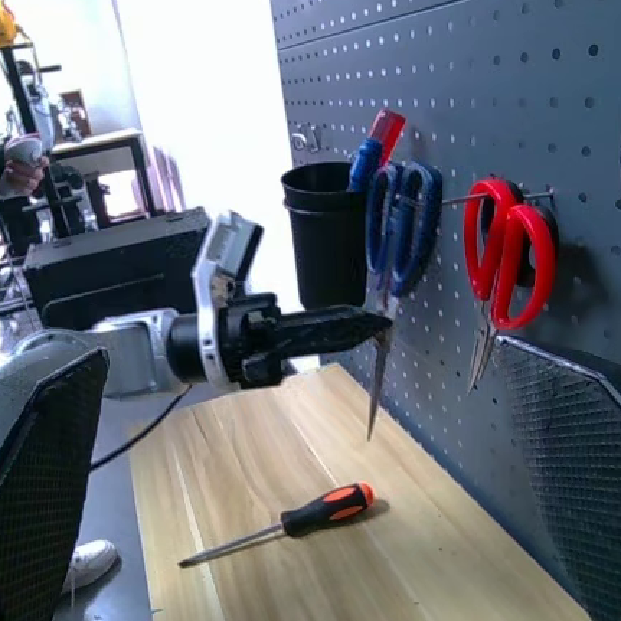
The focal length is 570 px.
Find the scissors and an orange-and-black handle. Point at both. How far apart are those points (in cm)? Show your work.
Scissors: at (519, 226), depth ≈ 30.6 cm
Orange-and-black handle: at (349, 500), depth ≈ 49.7 cm
Gap in the image plane ≈ 21.5 cm
Depth gap = 49.7 − 30.6 = 19.1 cm
Distance = √(gap in the image plane² + depth gap²) = √(21.5² + 19.1²) = 28.8 cm
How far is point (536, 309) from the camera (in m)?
0.334
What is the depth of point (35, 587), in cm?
7.0
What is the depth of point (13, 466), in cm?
6.5
